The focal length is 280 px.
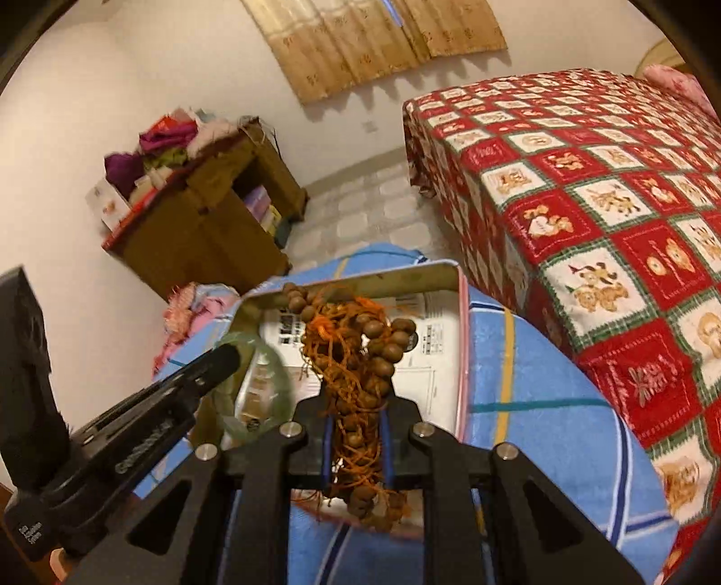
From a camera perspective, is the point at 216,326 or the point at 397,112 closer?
the point at 216,326

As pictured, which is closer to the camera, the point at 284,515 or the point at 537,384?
the point at 284,515

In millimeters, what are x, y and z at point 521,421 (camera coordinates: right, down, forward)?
(95, 65, 125)

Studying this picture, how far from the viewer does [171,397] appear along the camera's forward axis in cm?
8.7

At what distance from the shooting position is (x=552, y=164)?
0.257 metres

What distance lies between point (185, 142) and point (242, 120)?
1.775 feet

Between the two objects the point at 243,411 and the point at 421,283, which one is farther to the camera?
the point at 243,411

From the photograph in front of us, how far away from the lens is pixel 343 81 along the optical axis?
4.400ft

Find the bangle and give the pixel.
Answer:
(275,392)

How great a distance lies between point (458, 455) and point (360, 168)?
212.4 cm

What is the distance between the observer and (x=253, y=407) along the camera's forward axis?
0.223 meters

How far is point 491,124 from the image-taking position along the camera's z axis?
405mm

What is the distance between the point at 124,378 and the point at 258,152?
4.805 ft

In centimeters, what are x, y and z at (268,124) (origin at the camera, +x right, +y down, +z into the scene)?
(-59.8, -130.9, 159.5)

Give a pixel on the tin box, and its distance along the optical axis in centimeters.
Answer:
[462,315], 13.7 centimeters

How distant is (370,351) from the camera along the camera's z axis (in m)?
0.104

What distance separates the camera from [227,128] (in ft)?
3.647

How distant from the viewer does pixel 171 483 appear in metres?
0.049

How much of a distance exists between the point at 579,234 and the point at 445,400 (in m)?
0.207
